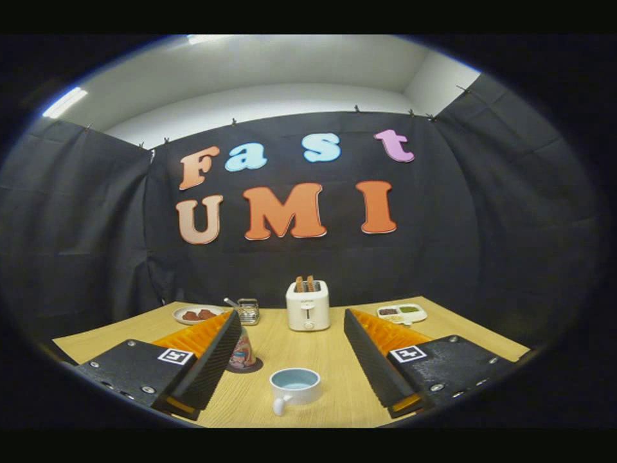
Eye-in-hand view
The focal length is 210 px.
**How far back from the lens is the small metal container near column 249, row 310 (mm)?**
About 731 millimeters from the camera.

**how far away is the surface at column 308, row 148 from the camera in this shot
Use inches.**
42.0 inches, roughly.

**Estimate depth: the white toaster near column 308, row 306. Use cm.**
It's about 60.2 centimeters away.

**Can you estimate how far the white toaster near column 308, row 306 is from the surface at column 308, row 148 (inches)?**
I get 35.6 inches.

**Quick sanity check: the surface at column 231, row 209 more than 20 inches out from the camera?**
Yes.

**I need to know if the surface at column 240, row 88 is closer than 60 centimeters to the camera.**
No.

